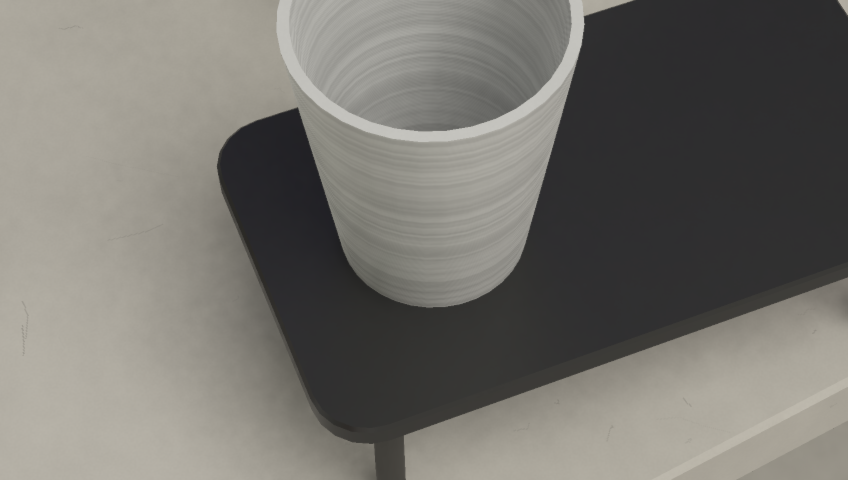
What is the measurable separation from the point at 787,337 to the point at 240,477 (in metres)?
0.17

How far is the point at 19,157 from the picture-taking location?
2.135 ft

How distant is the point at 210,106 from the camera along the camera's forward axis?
26.03 inches

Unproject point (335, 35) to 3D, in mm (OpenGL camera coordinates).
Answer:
(-23, 53, -518)

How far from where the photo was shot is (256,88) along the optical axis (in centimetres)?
66.5

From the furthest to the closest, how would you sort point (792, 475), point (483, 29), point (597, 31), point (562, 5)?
point (792, 475) > point (597, 31) > point (483, 29) > point (562, 5)

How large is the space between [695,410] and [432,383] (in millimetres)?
101

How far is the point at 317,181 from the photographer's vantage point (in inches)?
22.45

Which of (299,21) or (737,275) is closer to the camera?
(299,21)

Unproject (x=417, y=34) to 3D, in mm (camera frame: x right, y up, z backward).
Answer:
(-2, 55, -535)

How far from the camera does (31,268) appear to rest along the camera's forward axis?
0.63 m

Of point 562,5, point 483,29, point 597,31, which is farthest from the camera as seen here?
point 597,31

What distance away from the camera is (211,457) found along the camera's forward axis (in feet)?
1.94

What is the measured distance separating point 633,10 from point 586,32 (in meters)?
0.02

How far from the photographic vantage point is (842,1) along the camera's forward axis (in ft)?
2.24

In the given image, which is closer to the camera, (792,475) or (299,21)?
(299,21)

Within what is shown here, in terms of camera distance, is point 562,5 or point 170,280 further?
point 170,280

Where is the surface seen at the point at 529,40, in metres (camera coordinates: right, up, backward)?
(0.027, 0.051, -0.518)

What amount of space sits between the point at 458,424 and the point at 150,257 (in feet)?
0.37

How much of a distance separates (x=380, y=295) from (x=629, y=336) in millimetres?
69

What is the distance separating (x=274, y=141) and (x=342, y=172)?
8.7 centimetres

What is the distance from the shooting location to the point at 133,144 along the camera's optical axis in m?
0.65

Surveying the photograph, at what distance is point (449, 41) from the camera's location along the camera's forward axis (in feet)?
1.76
